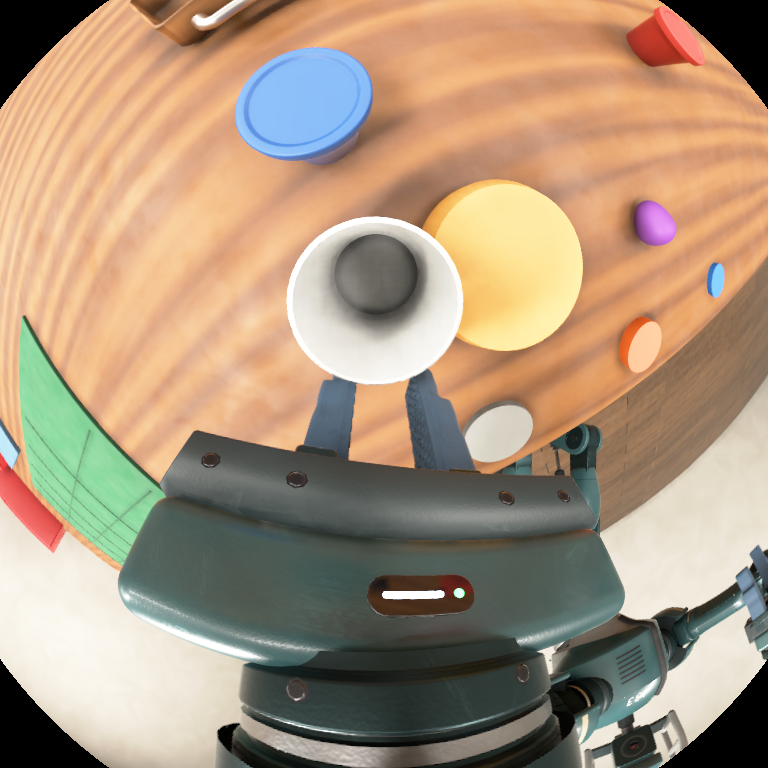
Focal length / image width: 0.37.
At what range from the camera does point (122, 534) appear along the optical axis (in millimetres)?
425

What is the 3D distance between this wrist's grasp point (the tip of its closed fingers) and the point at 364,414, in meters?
0.095

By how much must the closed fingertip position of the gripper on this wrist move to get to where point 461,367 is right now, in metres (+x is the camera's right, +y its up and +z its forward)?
(0.062, 0.009, 0.067)

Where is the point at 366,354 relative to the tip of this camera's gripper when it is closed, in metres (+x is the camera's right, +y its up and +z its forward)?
(-0.008, 0.011, -0.013)

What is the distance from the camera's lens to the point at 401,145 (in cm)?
13.7

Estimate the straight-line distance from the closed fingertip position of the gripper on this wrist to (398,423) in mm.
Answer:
103

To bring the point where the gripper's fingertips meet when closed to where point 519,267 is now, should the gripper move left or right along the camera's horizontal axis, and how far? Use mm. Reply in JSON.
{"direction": "right", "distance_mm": 82}

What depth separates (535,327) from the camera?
0.564 ft

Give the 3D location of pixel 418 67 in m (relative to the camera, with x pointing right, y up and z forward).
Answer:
(0.023, 0.210, 0.103)

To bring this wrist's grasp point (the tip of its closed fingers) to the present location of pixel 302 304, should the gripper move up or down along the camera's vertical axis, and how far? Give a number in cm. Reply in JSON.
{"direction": "up", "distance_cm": 3.0}

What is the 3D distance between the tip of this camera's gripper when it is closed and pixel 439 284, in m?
0.057

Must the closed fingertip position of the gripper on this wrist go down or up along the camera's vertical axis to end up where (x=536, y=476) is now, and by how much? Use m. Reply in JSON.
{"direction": "down", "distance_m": 0.031}

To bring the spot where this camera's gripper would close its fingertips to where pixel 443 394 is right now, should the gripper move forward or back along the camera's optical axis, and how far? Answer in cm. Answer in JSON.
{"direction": "forward", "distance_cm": 8.0}

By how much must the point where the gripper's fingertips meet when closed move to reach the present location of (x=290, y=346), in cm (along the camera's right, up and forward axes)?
(-7.1, 2.5, 5.5)

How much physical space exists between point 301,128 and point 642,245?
0.278 m

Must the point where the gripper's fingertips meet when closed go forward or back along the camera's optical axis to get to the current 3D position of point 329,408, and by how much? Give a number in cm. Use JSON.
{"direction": "back", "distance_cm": 5.1}

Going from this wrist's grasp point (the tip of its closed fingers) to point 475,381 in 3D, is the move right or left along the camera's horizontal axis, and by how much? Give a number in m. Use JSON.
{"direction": "right", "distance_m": 0.076}

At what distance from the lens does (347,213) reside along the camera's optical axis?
16.0 cm

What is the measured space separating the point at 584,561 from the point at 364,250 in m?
0.184

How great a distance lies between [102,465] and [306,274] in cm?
48.8
